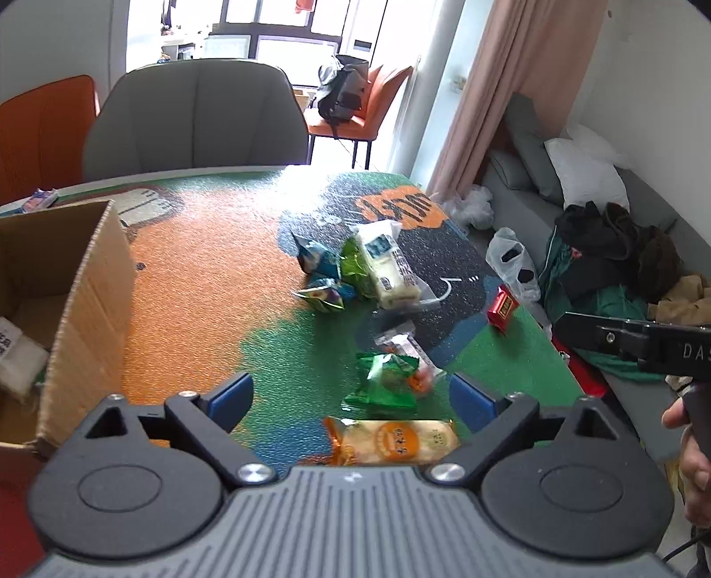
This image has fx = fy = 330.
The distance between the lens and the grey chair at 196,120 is 559 millimeters.
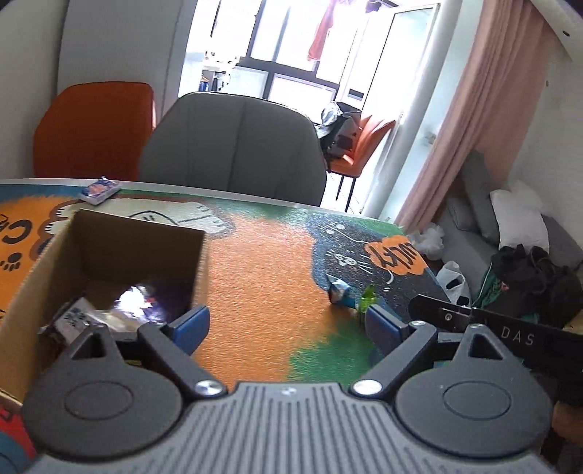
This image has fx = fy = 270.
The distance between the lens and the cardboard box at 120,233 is 239 millimeters.
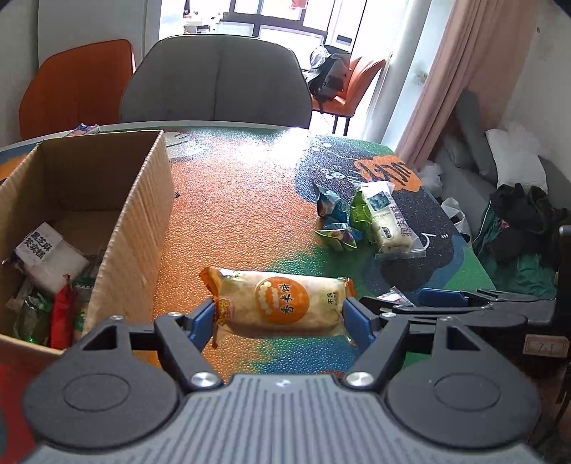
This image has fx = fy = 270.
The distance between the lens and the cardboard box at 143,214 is 158 millimeters.
